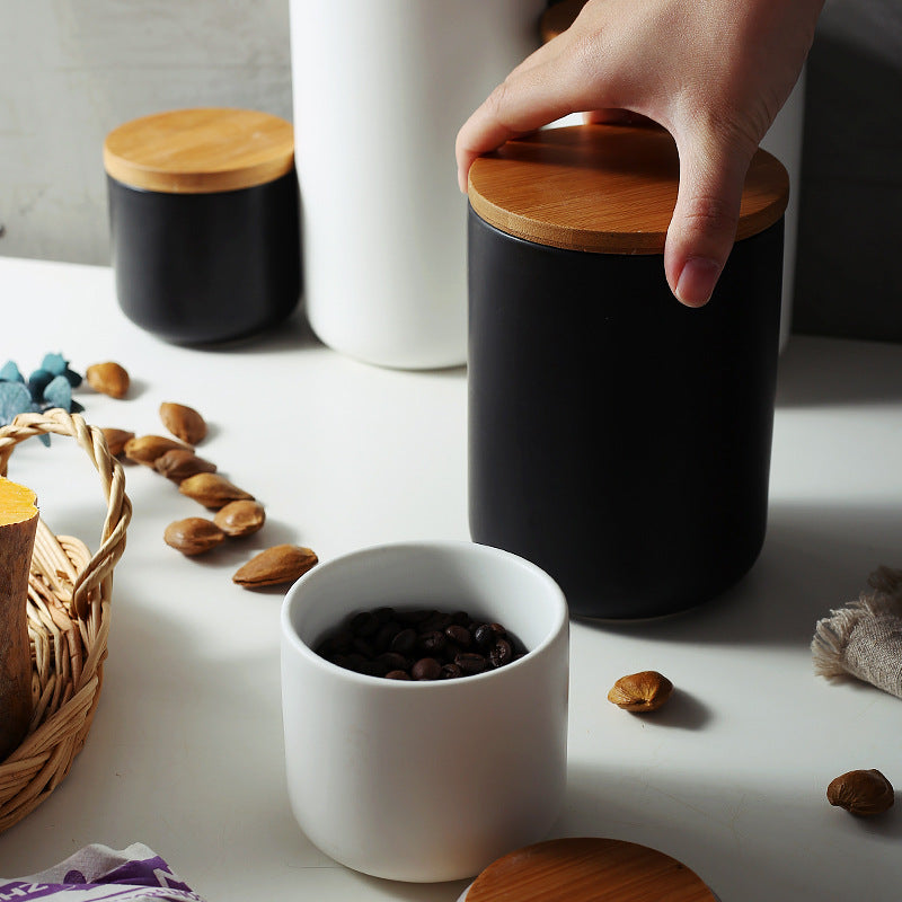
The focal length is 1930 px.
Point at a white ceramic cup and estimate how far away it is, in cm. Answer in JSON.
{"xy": [424, 734], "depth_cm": 52.9}
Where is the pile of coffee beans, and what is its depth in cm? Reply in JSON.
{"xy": [418, 644], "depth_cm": 57.3}
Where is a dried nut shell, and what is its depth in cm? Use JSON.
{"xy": [275, 566], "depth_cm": 68.4}
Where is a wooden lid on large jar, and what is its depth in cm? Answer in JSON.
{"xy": [603, 189], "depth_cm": 62.0}
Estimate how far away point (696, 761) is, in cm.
60.1
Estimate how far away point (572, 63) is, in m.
0.644
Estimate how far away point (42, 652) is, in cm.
60.7
